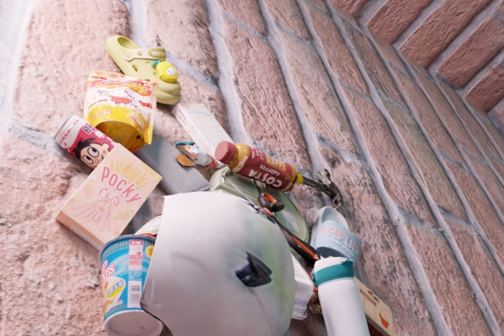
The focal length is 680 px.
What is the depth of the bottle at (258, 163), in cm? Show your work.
Edges: (216, 146), (302, 182)
True size ~ 17.7 cm
Apparent size = sqrt((302 - 216)**2 + (182 - 146)**2) = 93 px
Depth = focal length * true size / apparent size = 680 * 17.7 / 93 = 129.4 cm
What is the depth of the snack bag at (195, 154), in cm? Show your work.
Edges: (179, 161), (221, 163)
True size ~ 7.7 cm
Apparent size = sqrt((221 - 179)**2 + (163 - 161)**2) = 42 px
Depth = focal length * true size / apparent size = 680 * 7.7 / 42 = 124.7 cm
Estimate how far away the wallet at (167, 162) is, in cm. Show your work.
Edges: (154, 136), (206, 190)
True size ~ 12.8 cm
Apparent size = sqrt((206 - 154)**2 + (190 - 136)**2) = 75 px
Depth = focal length * true size / apparent size = 680 * 12.8 / 75 = 116.1 cm
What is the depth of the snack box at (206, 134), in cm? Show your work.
Edges: (174, 105), (214, 158)
True size ~ 13.1 cm
Apparent size = sqrt((214 - 174)**2 + (158 - 105)**2) = 66 px
Depth = focal length * true size / apparent size = 680 * 13.1 / 66 = 135.0 cm
